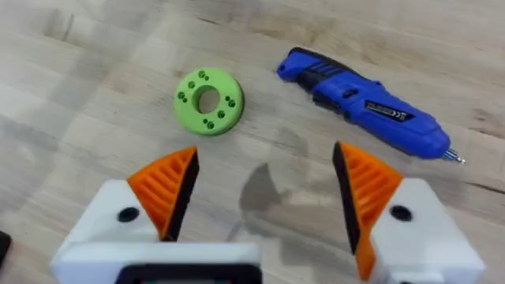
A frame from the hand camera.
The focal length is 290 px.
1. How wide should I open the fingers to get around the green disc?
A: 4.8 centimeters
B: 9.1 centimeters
B
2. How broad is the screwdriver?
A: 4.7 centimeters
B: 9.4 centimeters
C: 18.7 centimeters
A
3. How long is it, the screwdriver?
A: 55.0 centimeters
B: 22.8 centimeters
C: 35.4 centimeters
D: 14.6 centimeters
B
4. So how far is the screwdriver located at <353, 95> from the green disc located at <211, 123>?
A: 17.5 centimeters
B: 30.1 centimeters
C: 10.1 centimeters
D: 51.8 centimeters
A
